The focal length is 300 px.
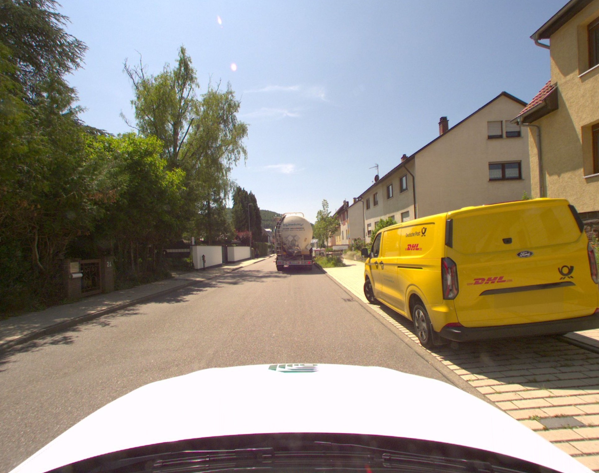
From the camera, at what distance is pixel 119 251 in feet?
38.6

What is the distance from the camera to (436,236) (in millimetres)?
3970

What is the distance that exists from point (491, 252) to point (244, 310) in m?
5.47

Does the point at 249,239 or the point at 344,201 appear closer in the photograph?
the point at 249,239

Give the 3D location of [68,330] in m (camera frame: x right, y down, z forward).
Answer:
(-4.67, 1.87, 5.86)

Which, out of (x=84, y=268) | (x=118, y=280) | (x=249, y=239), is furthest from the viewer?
(x=249, y=239)

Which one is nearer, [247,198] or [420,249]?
[420,249]

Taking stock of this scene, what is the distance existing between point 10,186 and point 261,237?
183ft

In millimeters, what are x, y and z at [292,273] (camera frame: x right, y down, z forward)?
(-449, 2299, 18949)

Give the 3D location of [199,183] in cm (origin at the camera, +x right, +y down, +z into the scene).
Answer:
(-492, -256, 1471)

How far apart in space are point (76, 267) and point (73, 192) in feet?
8.30

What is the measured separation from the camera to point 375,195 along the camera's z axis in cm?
3228

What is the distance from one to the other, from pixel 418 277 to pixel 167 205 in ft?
41.2

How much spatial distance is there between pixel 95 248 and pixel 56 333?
18.9ft

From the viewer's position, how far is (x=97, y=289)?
33.5ft

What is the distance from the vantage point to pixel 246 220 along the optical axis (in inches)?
2201

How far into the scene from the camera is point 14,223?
6.88 m

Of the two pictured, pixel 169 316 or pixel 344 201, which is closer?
pixel 169 316

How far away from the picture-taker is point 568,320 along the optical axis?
3605 millimetres

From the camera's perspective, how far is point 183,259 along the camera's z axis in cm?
2113

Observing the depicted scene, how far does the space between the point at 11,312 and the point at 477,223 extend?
9.73m

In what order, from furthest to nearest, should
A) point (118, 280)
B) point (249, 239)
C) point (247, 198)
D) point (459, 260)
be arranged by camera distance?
point (247, 198)
point (249, 239)
point (118, 280)
point (459, 260)

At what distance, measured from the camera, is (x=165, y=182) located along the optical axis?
14.7m
